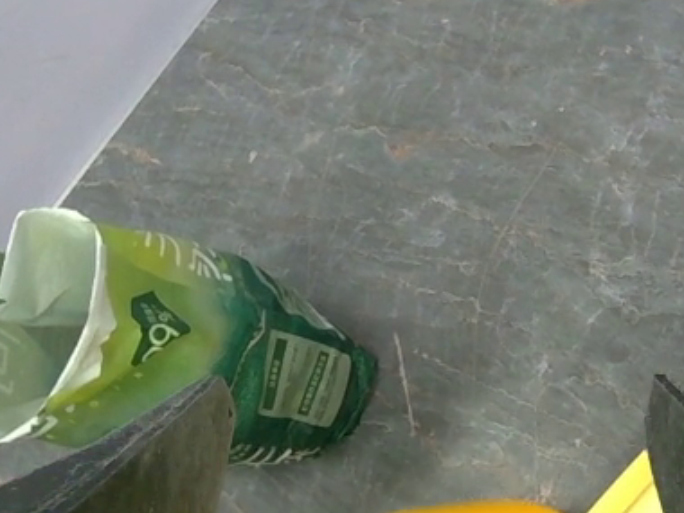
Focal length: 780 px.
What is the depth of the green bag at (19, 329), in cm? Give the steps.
Actual span ≈ 9.1 cm
Edges: (0, 441), (40, 210)
Span in pixels = √((40 - 0)² + (441 - 210)²) = 234 px
Distance from the camera = focal length × actual span / span in pixels = 780 × 9.1 / 234 = 30.3 cm
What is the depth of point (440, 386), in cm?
47.9
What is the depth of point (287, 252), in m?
0.557
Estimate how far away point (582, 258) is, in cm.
47.3
